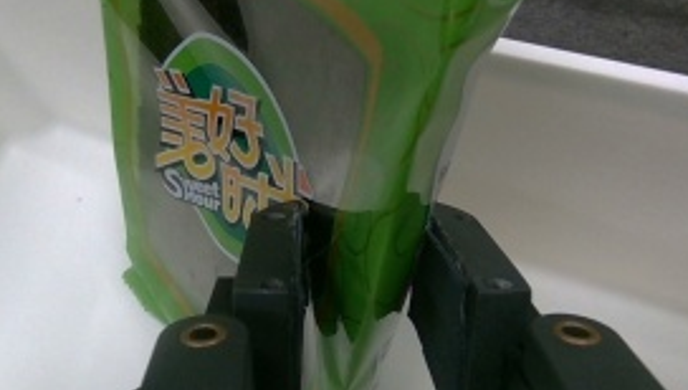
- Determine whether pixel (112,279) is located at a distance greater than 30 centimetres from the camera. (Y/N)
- N
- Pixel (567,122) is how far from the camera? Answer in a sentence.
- In camera coordinates, pixel (567,122) has a depth of 12.6 centimetres.
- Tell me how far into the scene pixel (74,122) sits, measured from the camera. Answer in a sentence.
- The camera is separated from pixel (74,122) by 22.2 centimetres.
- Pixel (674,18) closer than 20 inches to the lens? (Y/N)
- N
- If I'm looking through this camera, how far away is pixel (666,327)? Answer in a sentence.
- Looking through the camera, pixel (666,327) is about 16.3 centimetres away.
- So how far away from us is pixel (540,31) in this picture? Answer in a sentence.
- Pixel (540,31) is at a depth of 118.6 centimetres.
